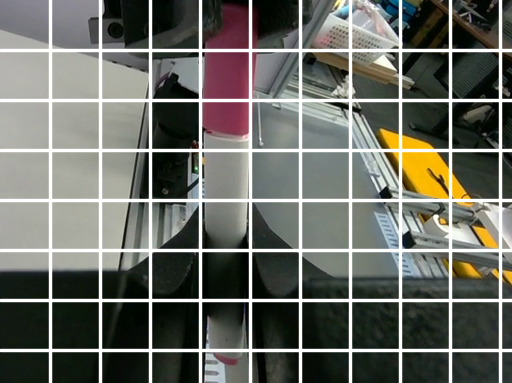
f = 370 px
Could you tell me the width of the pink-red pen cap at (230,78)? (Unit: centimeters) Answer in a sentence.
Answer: The pink-red pen cap at (230,78) measures 1.3 centimetres across.
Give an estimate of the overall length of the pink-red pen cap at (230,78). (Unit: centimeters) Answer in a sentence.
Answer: Taking its longest dimension, the pink-red pen cap at (230,78) measures about 3.0 centimetres.
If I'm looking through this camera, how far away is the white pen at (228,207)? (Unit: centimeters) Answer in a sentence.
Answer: The white pen at (228,207) appears at a camera distance of 10.2 centimetres.
